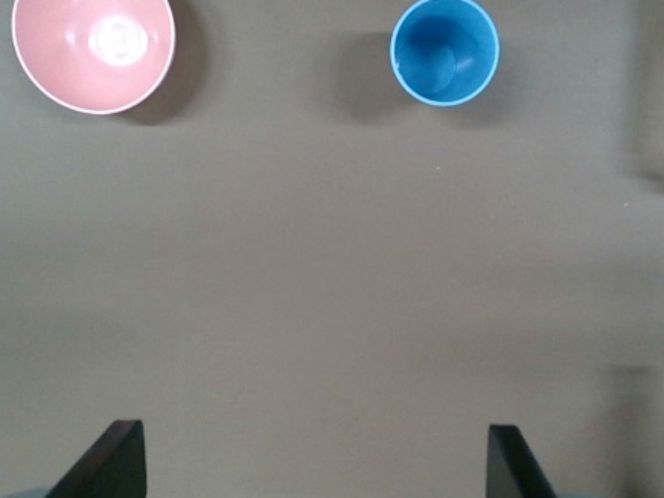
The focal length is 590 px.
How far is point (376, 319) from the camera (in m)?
0.587
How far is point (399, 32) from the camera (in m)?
0.471
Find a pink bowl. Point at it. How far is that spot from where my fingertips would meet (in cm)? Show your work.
Where the fingertips would meet: pixel (321, 437), depth: about 16.4 cm
Pink bowl: pixel (93, 38), depth: about 53.0 cm
Forward = object depth - fingertip depth = 53.0 - 16.4 = 36.6 cm
Right of the fingertips: about -23.1 cm
Down from the fingertips: about -22.7 cm
Straight-line distance = sqrt(forward^2 + right^2 + down^2) = sqrt(36.6^2 + (-23.1)^2 + (-22.7)^2) = 48.9 cm
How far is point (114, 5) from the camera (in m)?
0.524
